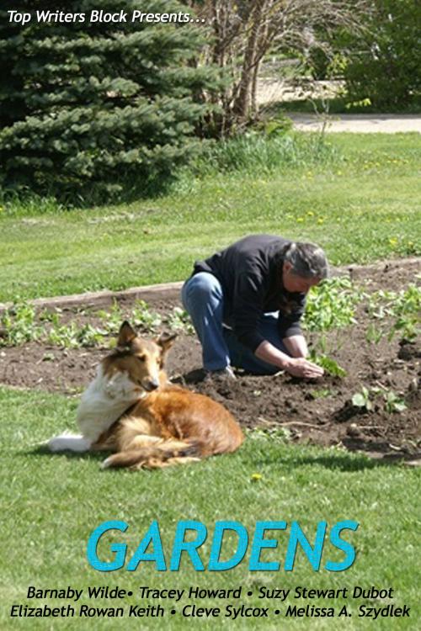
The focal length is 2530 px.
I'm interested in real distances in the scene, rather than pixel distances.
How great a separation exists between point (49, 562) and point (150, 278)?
11.9 metres

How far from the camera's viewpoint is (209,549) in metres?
11.0

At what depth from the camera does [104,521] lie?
1172cm

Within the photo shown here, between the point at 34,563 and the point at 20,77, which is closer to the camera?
the point at 34,563

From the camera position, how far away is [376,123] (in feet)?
166

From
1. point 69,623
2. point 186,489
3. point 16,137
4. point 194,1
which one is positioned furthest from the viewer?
point 194,1

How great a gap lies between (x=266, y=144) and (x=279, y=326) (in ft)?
64.7

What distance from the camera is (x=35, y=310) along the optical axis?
68.8 feet

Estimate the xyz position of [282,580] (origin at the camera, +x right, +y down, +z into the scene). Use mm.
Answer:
(293, 1078, 10291)

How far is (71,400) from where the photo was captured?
54.3ft

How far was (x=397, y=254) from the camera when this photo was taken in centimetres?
2395

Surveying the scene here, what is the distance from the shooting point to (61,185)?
1248 inches

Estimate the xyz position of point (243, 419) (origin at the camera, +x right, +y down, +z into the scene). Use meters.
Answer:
(0.20, 0.63, 15.27)

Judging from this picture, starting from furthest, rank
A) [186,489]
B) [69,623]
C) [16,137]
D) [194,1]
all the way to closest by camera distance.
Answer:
[194,1]
[16,137]
[186,489]
[69,623]

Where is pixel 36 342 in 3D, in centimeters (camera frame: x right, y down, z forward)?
(-134, 21, 1953)

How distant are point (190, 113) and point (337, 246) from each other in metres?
7.41

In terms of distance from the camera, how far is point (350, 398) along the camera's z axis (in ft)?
51.4

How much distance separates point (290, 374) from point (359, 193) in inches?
638

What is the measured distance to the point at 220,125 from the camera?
121 feet

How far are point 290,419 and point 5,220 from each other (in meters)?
15.3

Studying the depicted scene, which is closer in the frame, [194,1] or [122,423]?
[122,423]

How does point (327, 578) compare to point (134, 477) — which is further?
point (134, 477)

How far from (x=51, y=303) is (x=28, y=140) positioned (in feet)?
29.8
